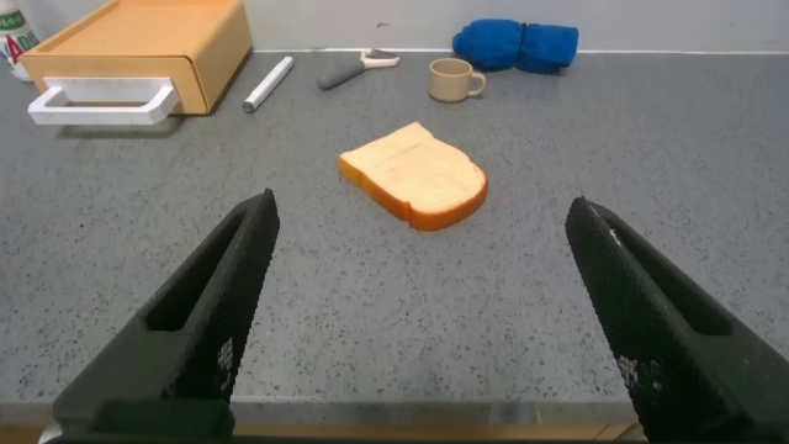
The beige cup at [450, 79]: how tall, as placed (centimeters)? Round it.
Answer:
4
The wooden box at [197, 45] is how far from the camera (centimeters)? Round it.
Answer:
47
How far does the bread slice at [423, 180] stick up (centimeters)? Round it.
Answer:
2
